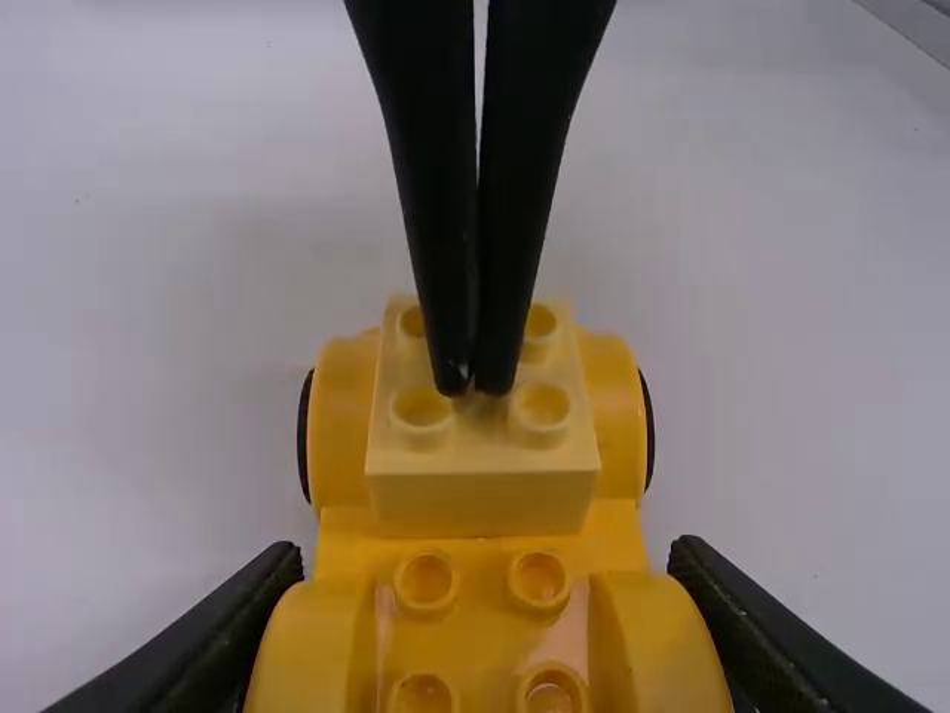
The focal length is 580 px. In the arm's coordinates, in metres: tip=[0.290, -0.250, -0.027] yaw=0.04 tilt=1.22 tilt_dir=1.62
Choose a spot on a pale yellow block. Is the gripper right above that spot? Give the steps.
Pale yellow block: pixel (483, 482)
Going straight down, the gripper lands at: (490, 572)
Error right in the image ≈ 0.000 m
Error up in the image ≈ 0.002 m
Image right, in the arm's axes = (cos(yaw), sin(yaw)) = (cos(0.04), sin(0.04)) = (0.999, 0.040)
Image up, in the arm's axes = (-sin(yaw), cos(yaw)) = (-0.040, 0.999)
Move = error right · image right + error up · image up = 0.000 · (0.999, 0.040) + 0.002 · (-0.040, 0.999) = (0.000, 0.002) m
Goal = tip + move = (0.290, -0.250) + (0.000, 0.002) = (0.290, -0.248) m
Length of the move = √(0.000² + 0.002²) = 0.002 m
Lined up (within 0.02 m)? 0.002 < 0.02, so yes
